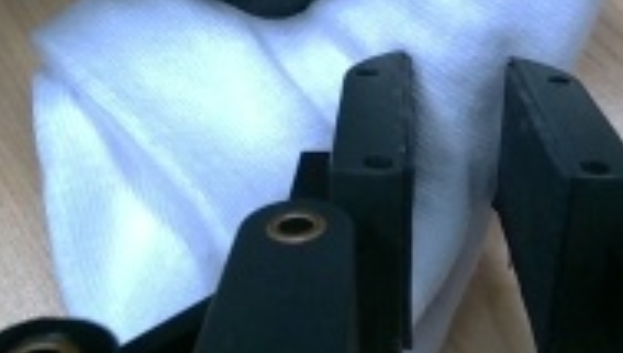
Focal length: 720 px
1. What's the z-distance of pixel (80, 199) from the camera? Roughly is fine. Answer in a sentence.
The picture puts pixel (80, 199) at a depth of 12 centimetres.
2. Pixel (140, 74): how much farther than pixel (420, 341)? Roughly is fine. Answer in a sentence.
Seen from the camera, pixel (140, 74) lies further off than pixel (420, 341) by about 2 centimetres.
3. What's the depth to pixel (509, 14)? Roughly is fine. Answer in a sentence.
The distance between the lens and pixel (509, 14) is 11 centimetres.
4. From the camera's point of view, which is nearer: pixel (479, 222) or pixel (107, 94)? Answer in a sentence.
For pixel (479, 222) versus pixel (107, 94), closer to the camera is pixel (479, 222).
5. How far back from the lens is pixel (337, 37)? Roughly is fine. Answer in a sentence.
The camera is separated from pixel (337, 37) by 12 centimetres.
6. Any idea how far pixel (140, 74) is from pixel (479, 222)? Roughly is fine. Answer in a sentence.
The vector from pixel (140, 74) to pixel (479, 222) has a length of 6 centimetres.
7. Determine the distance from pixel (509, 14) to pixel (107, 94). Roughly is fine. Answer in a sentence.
Taking depth into account, pixel (509, 14) and pixel (107, 94) are 7 centimetres apart.
